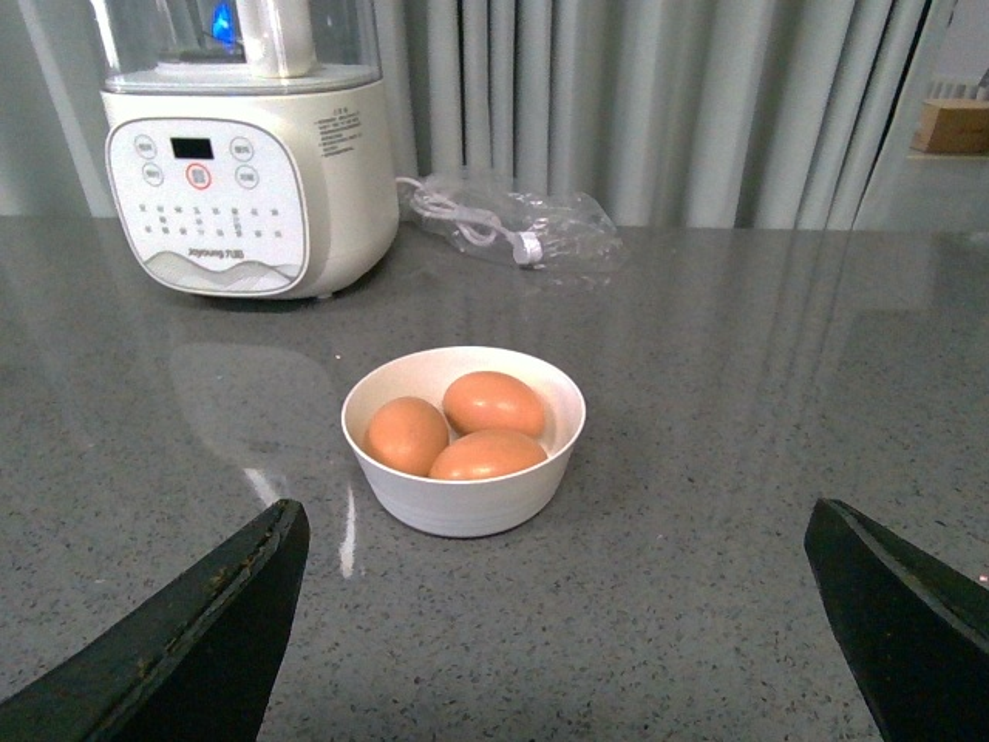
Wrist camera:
The cream push-button appliance lies to the gripper's left.
Depth-wise, along the approach, the cream push-button appliance lies in front of the fingers by 37.4 centimeters.
Centering the tool tip on the topmost egg calls for a sideways translation of 1.4 centimeters to the left.
The white bowl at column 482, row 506 has a depth from the camera of 26.8 centimeters.
Taken left-right from the claw, the white bowl is located 1.4 centimeters to the left.
Along where the gripper points, the separation between its tips and the topmost egg is 20.1 centimeters.
